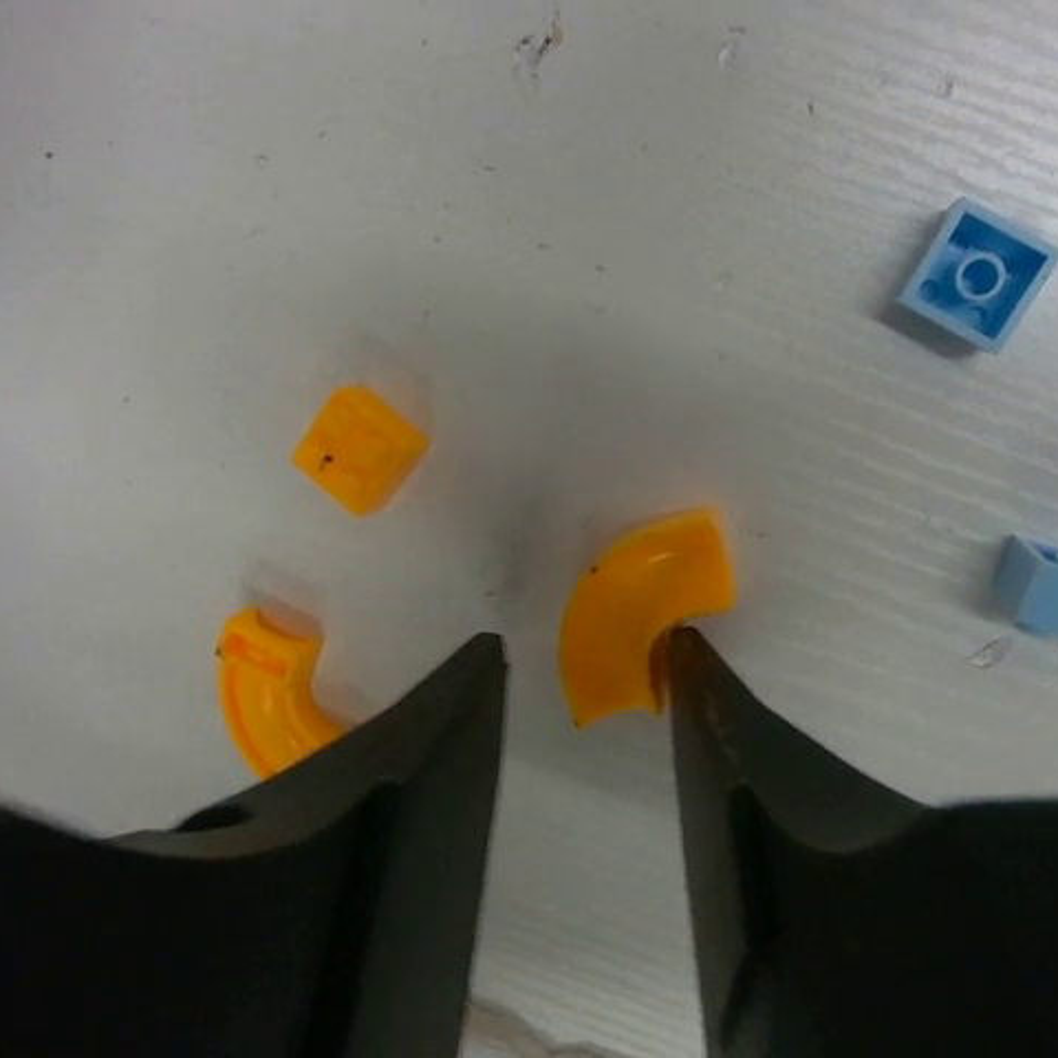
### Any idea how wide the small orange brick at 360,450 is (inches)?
Approximately 0.7 inches

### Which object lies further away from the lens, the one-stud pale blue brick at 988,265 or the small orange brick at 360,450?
The small orange brick

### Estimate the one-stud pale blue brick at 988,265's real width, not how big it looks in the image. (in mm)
Approximately 16 millimeters

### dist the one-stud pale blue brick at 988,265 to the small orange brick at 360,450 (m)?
Approximately 0.100 meters

